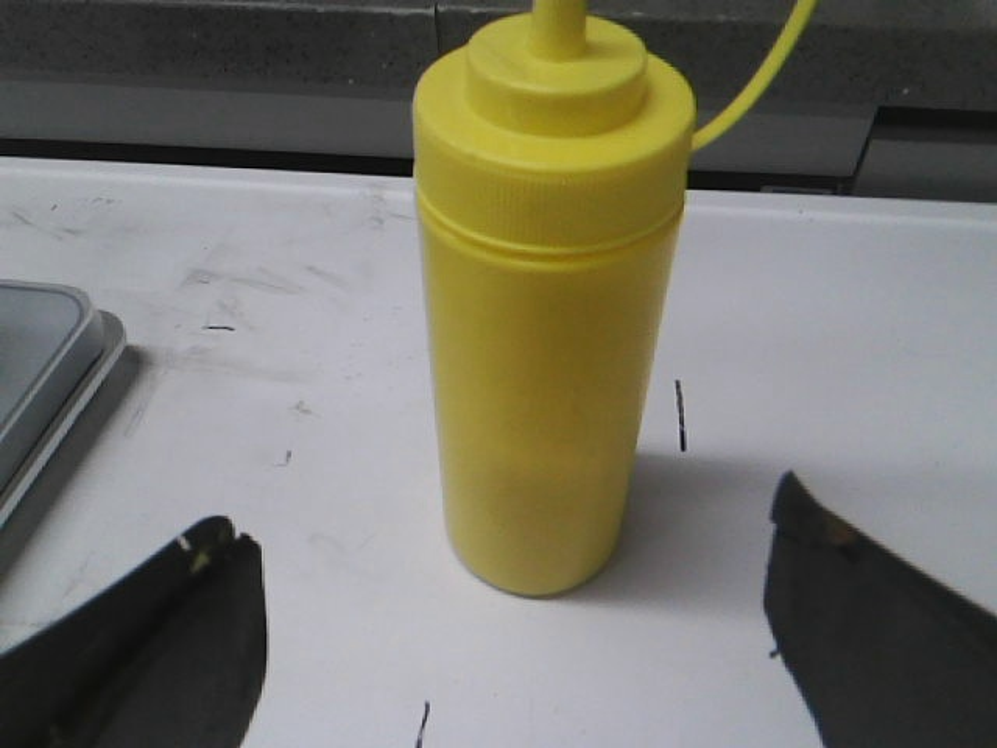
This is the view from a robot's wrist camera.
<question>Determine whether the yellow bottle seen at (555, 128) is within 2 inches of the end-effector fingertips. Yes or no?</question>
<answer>No</answer>
